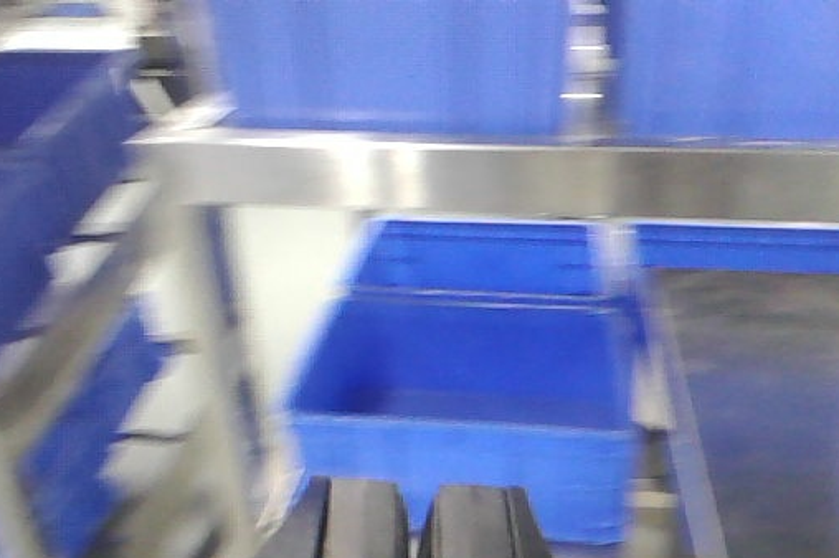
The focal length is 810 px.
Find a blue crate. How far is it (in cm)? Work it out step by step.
Position in the image: (451, 66)
Edge pixels: (217, 67), (564, 67)
Apparent size = 564 - 217 = 347 px
True size ~ 28.5 cm
Depth = focal length * true size / apparent size = 810 * 28.5 / 347 = 66.5 cm
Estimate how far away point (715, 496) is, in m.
0.46
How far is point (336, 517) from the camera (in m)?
0.10
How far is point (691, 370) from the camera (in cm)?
56.6
